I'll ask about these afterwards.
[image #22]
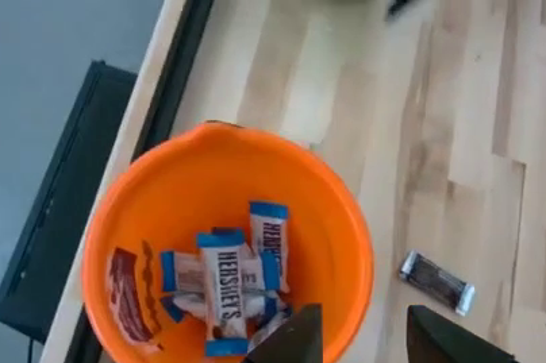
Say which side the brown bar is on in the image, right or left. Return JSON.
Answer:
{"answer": "right"}
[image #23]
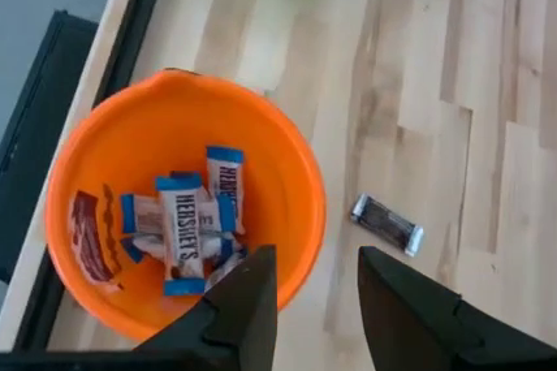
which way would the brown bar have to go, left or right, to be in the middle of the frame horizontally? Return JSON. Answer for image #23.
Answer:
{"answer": "left"}
